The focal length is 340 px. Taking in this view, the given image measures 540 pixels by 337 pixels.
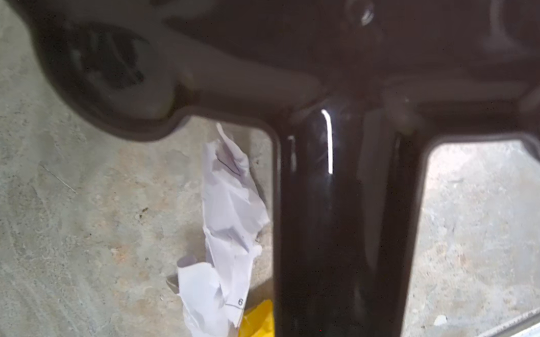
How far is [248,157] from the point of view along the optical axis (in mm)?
191

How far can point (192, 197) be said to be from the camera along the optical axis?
8.33 inches

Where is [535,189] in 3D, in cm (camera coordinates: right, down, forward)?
(13.0, 1.0, 14.8)

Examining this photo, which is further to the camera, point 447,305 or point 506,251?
point 447,305

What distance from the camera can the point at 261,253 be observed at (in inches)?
8.39

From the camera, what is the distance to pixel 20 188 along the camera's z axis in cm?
24.7

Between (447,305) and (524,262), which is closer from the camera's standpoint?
(524,262)

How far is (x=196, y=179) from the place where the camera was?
206mm

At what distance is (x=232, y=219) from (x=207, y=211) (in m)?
0.014

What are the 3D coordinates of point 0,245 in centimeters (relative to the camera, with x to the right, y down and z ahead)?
(-18.3, 4.9, 27.2)

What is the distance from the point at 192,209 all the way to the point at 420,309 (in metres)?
0.147

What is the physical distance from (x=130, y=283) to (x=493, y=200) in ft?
0.759

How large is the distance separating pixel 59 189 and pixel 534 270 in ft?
0.925

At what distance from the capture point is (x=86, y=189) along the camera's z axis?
231mm

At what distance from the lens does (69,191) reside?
23.6 centimetres

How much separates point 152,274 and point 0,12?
160mm

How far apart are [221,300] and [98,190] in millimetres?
98

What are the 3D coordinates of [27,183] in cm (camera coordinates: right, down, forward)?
(-14.8, 0.9, 24.3)

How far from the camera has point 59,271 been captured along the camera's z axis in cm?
26.5

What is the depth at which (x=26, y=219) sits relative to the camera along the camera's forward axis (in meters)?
0.256
